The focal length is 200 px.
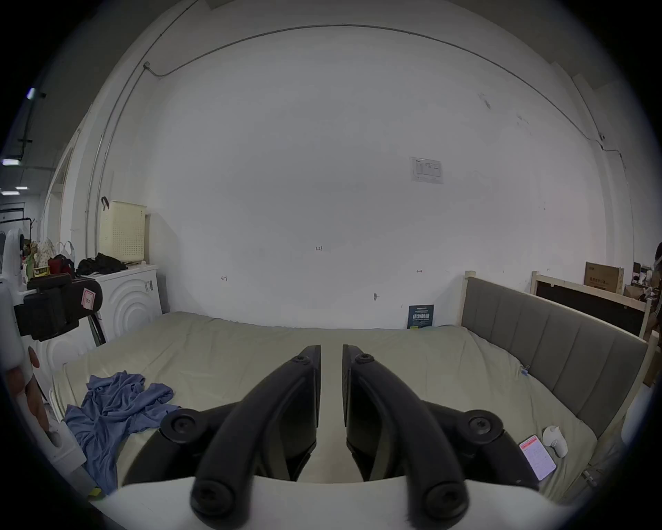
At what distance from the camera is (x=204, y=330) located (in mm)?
929

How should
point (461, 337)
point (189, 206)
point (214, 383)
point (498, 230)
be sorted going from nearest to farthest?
point (214, 383) < point (461, 337) < point (498, 230) < point (189, 206)

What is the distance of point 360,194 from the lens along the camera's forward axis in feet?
3.599

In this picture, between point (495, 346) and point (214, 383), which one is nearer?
point (214, 383)

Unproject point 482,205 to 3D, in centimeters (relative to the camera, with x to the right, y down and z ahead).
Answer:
(102.6, -40.4, 103.4)

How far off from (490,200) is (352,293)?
3.854ft

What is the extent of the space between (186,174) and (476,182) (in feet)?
6.942

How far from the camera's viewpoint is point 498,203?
1016 mm

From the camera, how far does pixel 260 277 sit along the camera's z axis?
1.170 metres

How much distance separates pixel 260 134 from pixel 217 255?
2.853 ft

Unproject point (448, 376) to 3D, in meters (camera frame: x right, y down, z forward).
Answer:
(0.440, 0.420, 0.575)

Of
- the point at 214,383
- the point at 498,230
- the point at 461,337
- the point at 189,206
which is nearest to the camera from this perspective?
the point at 214,383

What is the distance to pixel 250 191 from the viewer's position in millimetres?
1125

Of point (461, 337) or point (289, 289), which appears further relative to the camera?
point (289, 289)

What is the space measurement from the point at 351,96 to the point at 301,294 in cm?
139.0

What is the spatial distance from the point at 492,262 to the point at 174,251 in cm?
234.0

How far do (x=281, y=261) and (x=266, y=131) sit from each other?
88.7 centimetres

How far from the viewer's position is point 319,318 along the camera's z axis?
1171 mm

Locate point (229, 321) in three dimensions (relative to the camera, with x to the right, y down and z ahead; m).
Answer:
(-0.653, 0.363, 1.123)

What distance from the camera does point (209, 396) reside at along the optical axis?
46.7 centimetres

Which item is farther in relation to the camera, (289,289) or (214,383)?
(289,289)

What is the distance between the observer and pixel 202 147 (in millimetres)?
1104

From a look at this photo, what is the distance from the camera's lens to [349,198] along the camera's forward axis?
1.103 metres
